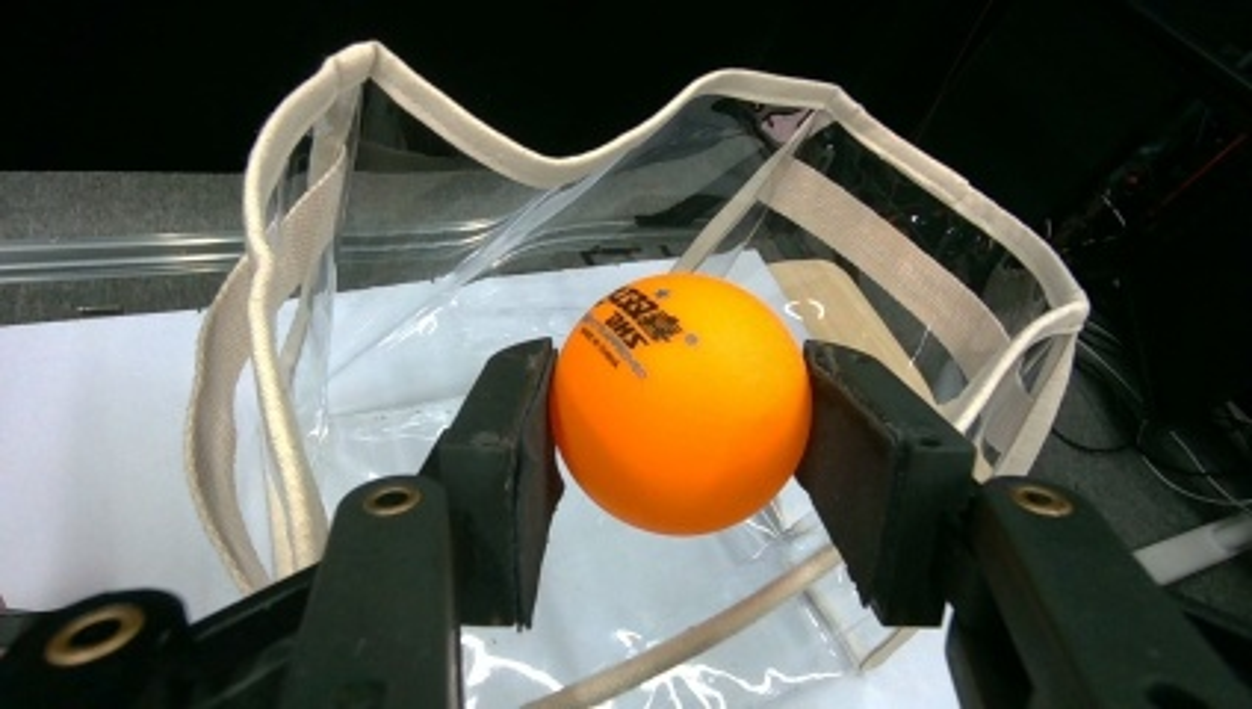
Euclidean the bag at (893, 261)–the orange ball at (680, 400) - 271 millimeters
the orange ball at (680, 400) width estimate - 32 millimeters
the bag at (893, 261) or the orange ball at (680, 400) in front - the orange ball
